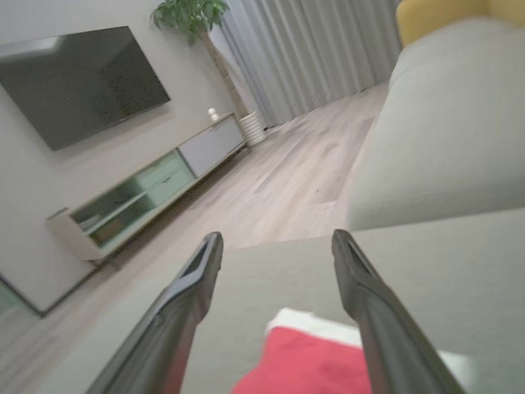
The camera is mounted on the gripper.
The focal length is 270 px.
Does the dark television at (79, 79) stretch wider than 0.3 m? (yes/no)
yes

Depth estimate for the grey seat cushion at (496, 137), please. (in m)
about 0.43 m

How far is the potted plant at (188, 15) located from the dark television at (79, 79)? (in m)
about 1.37 m

